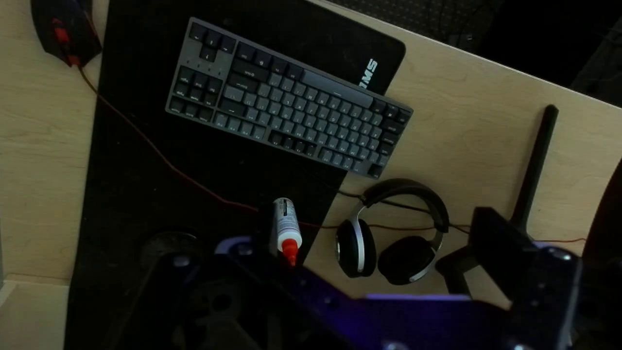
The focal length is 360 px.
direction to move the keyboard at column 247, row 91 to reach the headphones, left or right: right
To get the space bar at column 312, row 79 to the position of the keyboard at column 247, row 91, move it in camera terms 9.4 cm to the left, 1.9 cm down and 0.5 cm back.
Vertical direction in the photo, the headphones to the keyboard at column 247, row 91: up.
